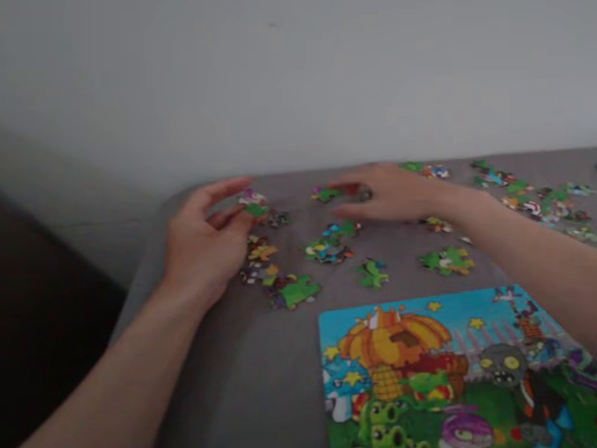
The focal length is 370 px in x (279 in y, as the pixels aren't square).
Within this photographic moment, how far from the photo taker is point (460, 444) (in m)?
0.242

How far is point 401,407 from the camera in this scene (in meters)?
0.264

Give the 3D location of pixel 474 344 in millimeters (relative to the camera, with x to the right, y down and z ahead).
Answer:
(138, 128, 285)

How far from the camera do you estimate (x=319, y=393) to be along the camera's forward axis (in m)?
0.282

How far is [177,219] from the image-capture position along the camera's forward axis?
336 millimetres

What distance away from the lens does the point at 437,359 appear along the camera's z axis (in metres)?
0.283

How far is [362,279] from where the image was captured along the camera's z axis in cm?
35.0

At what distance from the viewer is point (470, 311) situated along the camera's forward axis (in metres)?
0.307

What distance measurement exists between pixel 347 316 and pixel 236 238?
12.7 centimetres

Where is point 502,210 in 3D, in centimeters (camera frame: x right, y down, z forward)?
(14.6, -1.2, 24.5)

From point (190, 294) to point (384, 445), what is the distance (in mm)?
184

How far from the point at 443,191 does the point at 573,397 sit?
215mm

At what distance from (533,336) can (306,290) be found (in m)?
0.197

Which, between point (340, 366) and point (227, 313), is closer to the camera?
point (340, 366)

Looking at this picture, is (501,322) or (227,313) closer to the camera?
(501,322)

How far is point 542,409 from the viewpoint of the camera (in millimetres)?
244

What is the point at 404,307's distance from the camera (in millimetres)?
323

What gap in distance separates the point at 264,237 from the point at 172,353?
6.09 inches

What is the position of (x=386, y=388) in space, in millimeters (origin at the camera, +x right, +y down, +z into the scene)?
(63, 154, 275)

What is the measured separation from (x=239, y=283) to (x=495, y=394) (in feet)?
0.775
